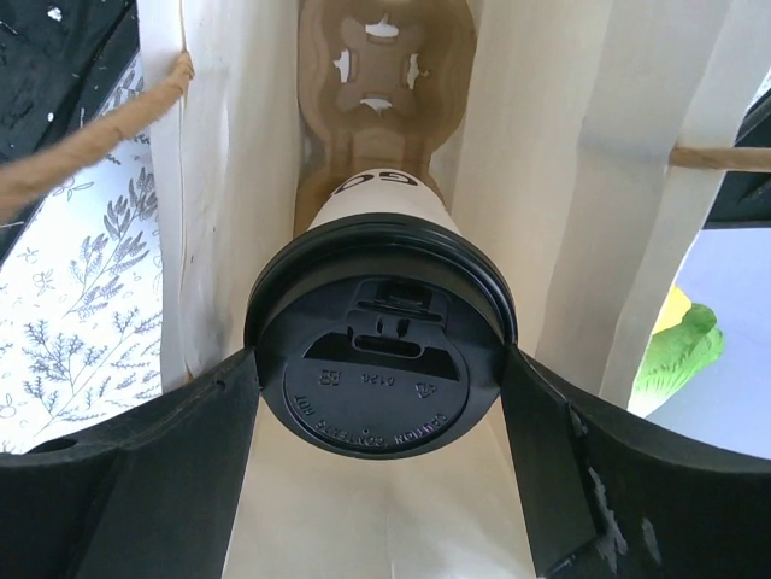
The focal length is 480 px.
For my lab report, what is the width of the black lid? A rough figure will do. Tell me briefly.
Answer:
The black lid is roughly 0.08 meters across.
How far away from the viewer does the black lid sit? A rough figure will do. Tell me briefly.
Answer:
The camera sees the black lid at a depth of 0.13 meters.
